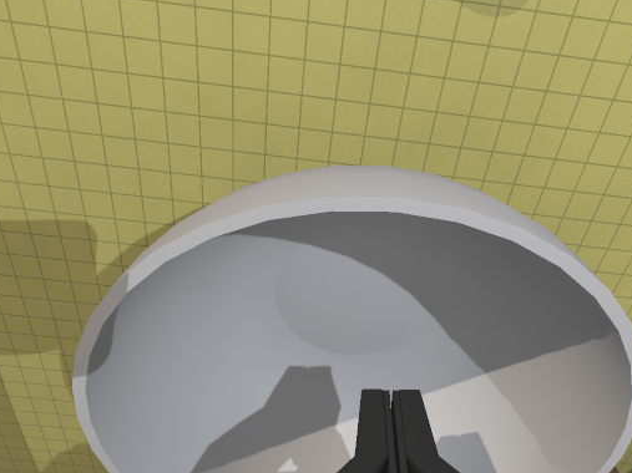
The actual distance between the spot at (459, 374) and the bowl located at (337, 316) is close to 0.048 m.
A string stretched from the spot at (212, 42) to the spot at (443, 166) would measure 0.072 m.
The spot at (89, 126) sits 0.149 m from the camera.
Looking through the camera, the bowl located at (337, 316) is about 0.177 m away.
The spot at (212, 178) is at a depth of 0.155 m.
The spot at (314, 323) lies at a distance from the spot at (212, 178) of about 0.062 m.
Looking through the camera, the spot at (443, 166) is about 0.148 m away.
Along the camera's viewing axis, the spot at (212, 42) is 0.134 m out.
